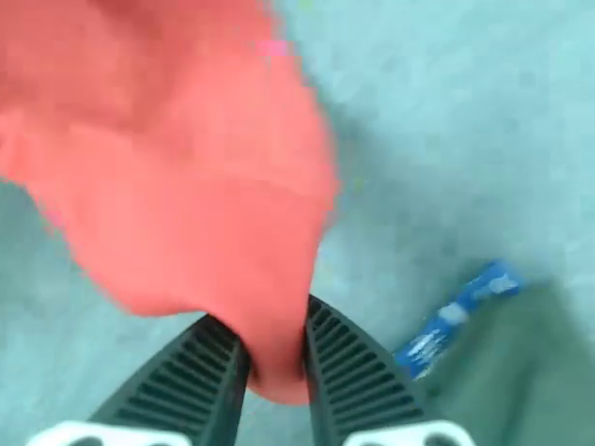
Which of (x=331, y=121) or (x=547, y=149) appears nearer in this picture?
(x=331, y=121)

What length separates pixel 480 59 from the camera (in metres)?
0.295

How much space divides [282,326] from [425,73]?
0.232 m

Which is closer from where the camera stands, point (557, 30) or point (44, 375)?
point (44, 375)

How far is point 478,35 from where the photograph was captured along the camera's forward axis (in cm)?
29.2

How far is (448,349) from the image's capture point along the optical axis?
0.885ft

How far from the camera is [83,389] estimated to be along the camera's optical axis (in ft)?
0.884

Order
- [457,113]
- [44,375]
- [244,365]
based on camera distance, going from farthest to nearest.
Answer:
1. [457,113]
2. [44,375]
3. [244,365]

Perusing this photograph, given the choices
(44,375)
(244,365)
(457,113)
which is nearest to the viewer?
(244,365)

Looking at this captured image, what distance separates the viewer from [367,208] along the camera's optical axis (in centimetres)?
29.3

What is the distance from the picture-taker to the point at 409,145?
293 mm

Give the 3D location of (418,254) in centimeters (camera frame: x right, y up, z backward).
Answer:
(8.5, -2.2, -30.2)

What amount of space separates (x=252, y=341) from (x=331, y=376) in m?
0.028

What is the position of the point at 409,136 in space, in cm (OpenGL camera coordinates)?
(7.6, 5.8, -29.3)

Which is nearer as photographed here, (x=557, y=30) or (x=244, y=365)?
(x=244, y=365)

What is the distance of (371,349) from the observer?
0.101 metres

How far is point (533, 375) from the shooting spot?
262 mm

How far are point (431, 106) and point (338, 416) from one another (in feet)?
0.832

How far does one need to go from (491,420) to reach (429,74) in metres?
0.223

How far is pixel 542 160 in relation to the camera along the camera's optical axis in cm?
31.2

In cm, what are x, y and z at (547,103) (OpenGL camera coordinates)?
(17.8, 8.6, -30.7)

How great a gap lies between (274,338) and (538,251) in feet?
0.900

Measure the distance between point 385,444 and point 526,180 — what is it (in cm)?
29.0
